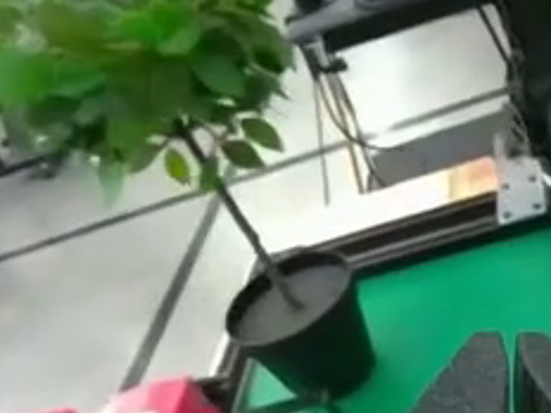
depth from camera for point (535, 361)
In inches, please. Just the number. 3.5
From the camera's point of view, which is nearer: point (262, 46) or point (93, 238)? point (262, 46)
How much distance separates the camera from point (79, 81)? In inches, please. Just the number. 18.9
How far is point (93, 238) from point (79, 81)? In inches, please. Just the number. 125.1
How far back from the lens is point (442, 77)? In inches, please. Just the number. 131.9
camera to point (32, 352) distance pls
In inches, please. Just the number. 116.1
Compute the depth of point (507, 17) in camera coordinates. In inches, please. Just the number. 25.1
Tell me the distance between point (262, 46) and point (442, 77). In inches, please. Just the number. 117.0
